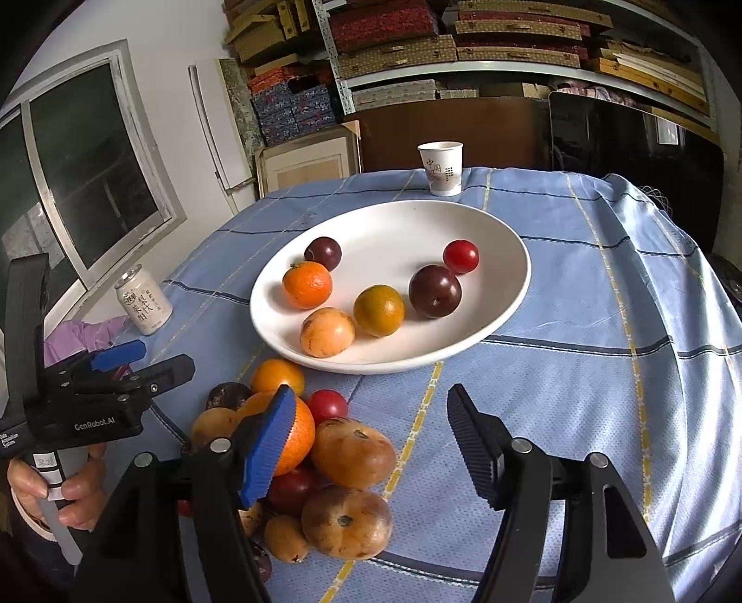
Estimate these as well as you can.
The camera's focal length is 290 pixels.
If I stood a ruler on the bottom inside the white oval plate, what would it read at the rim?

Roughly 1.3 in

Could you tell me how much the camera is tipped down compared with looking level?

Roughly 39 degrees

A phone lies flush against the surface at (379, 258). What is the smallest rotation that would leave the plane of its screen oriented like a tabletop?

Roughly 0 degrees

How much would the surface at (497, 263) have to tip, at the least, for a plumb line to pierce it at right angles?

Roughly 36 degrees

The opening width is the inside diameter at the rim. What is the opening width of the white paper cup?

Roughly 2.3 in

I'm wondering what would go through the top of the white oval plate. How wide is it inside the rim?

Roughly 9.8 in

